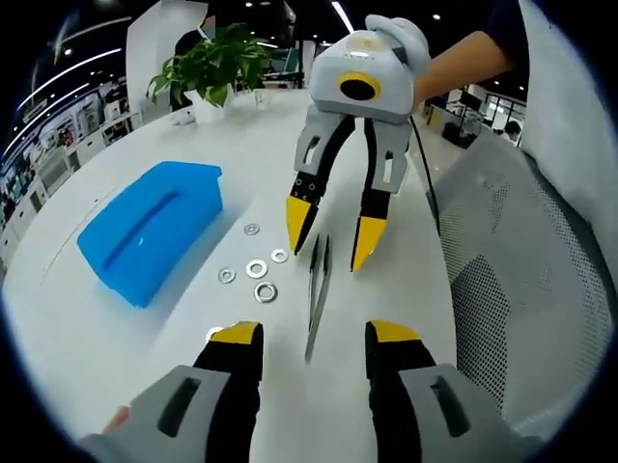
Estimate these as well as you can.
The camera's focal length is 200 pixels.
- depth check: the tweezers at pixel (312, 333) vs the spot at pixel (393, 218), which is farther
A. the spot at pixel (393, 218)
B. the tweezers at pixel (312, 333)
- A
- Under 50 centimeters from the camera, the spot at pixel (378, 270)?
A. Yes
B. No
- A
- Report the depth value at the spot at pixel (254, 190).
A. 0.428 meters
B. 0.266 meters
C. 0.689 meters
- B
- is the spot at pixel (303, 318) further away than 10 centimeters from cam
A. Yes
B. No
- A
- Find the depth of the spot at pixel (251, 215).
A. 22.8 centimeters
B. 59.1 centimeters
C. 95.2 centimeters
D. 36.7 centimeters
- A
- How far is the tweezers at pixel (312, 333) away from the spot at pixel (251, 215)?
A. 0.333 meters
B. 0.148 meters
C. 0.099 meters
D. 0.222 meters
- B
